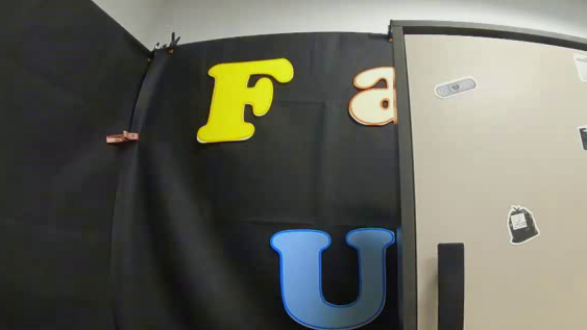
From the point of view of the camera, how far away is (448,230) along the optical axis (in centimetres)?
33.9

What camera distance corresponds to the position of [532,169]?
0.321m

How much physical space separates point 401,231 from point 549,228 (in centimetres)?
18.2

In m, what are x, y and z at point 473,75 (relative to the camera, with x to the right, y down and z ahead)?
(0.226, -0.145, 0.381)

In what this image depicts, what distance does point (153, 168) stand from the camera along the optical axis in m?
0.940

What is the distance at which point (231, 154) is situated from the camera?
93.6 cm

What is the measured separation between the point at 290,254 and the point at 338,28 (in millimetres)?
839

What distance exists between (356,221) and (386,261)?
0.455ft

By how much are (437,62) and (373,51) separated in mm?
651

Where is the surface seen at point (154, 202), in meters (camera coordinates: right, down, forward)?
(-0.409, 0.105, 0.912)

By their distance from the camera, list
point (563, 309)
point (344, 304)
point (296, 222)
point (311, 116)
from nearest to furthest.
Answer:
point (563, 309) → point (344, 304) → point (296, 222) → point (311, 116)

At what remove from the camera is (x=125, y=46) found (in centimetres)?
96.2

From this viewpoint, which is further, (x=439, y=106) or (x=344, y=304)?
(x=344, y=304)

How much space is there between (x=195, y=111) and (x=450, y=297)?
92.1cm

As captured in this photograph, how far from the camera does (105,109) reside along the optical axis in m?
0.893

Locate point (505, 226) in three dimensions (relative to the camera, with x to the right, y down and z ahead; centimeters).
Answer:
(23.8, 7.3, 31.6)

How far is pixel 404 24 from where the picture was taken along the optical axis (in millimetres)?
450

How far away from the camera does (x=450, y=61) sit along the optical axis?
399 millimetres

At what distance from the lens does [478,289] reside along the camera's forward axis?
0.306 m

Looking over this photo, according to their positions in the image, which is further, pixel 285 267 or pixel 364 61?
pixel 364 61

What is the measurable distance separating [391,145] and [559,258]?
0.617 metres

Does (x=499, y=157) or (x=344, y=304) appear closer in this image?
(x=499, y=157)

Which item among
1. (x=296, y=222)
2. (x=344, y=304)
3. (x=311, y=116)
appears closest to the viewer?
(x=344, y=304)
